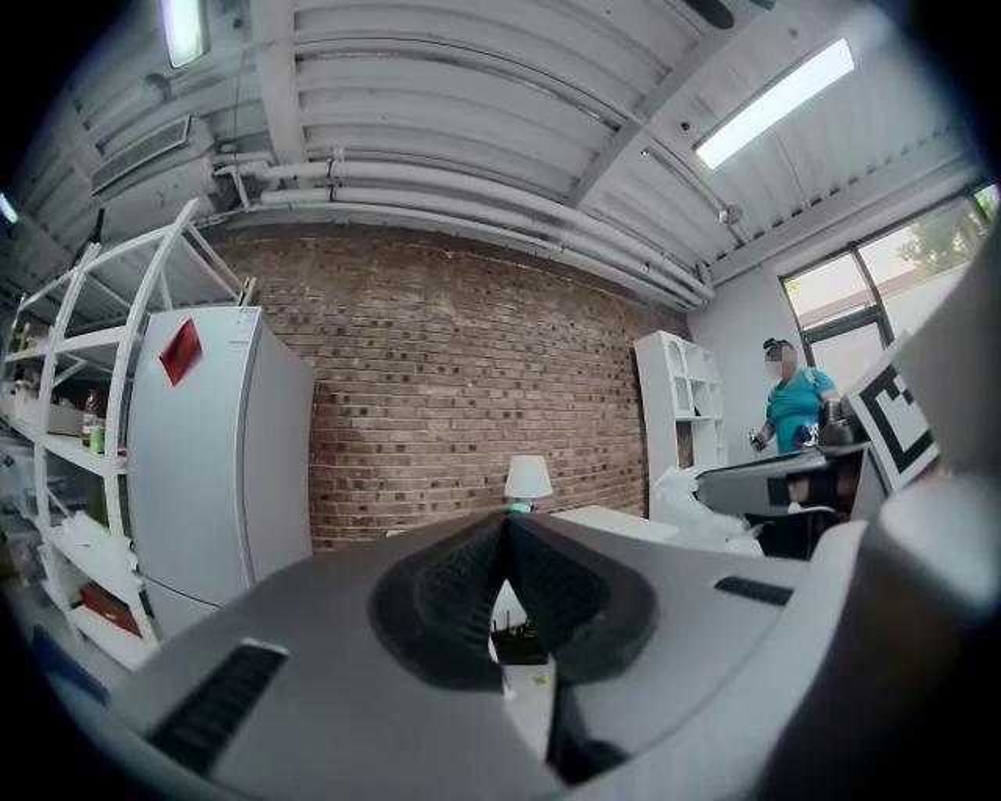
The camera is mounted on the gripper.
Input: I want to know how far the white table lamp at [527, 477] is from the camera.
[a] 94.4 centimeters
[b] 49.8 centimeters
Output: a
